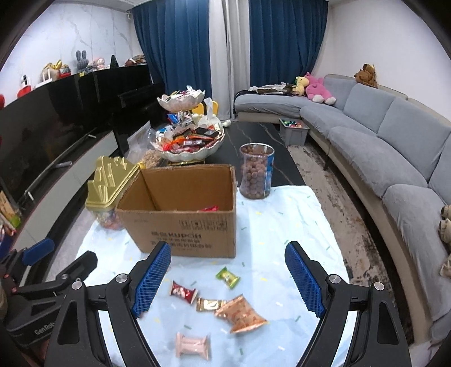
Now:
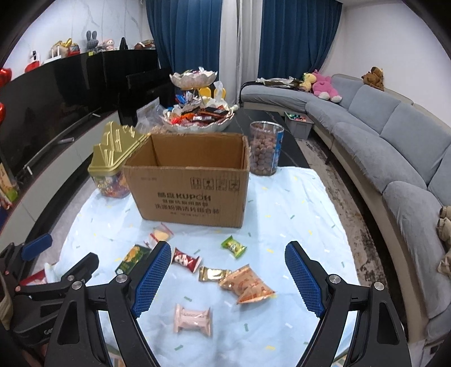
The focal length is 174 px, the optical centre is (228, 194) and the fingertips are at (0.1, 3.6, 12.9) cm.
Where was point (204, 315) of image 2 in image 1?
[202, 342]
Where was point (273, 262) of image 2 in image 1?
[266, 289]
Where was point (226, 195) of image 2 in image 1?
[215, 233]
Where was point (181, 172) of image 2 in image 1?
[170, 216]
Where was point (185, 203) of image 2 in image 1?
[178, 241]
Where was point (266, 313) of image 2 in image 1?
[260, 338]
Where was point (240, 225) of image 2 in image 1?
[234, 256]
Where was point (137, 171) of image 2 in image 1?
[129, 214]
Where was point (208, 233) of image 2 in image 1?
[203, 264]
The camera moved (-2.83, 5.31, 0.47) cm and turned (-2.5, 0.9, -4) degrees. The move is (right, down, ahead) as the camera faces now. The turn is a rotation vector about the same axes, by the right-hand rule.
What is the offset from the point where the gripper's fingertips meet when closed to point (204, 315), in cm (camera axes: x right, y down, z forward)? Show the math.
In image 1: (202, 342)
Lens distortion: too large to triangulate
Depth by eye ~ 21.5 cm
Right of the camera ~ -3.5 cm
Down from the camera ~ 18.2 cm
Offset = (right, down, depth) - fingertips = (-3.5, 18.2, 21.5) - (0.1, 3.6, 12.9) = (-3.6, 14.6, 8.6) cm
Is that point where the fingertips would close? no
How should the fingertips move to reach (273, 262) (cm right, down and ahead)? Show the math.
In image 1: (266, 289)
Lens distortion: too large to triangulate
Depth by eye ~ 30.9 cm
Right of the camera ~ 8.7 cm
Down from the camera ~ 13.0 cm
Offset = (right, down, depth) - fingertips = (8.7, 13.0, 30.9) - (0.1, 3.6, 12.9) = (8.6, 9.4, 18.0) cm
Is that point where the fingertips would close? no
